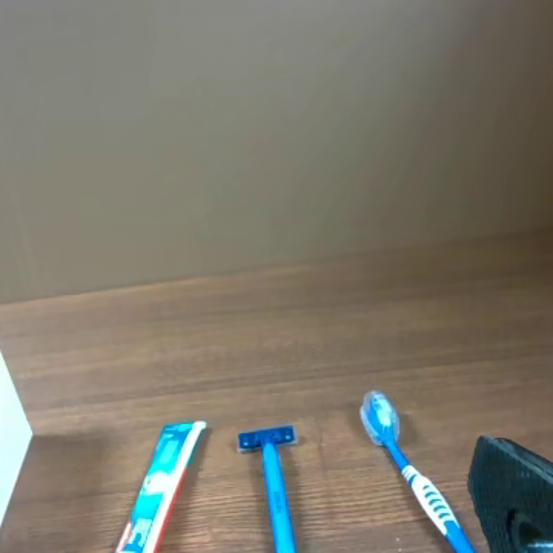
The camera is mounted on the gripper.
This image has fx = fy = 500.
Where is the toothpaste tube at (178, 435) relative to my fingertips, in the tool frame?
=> 4.8 cm left / 18.3 cm down / 20.6 cm forward.
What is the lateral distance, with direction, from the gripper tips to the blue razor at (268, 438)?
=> 1.5 cm right.
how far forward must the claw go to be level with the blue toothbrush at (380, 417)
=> 20.0 cm.
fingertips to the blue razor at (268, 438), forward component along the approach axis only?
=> 19.9 cm.
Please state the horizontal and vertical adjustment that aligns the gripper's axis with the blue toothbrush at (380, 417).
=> 9.2 cm right / 16.0 cm down.
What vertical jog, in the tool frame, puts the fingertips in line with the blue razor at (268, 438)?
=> 17.9 cm down.
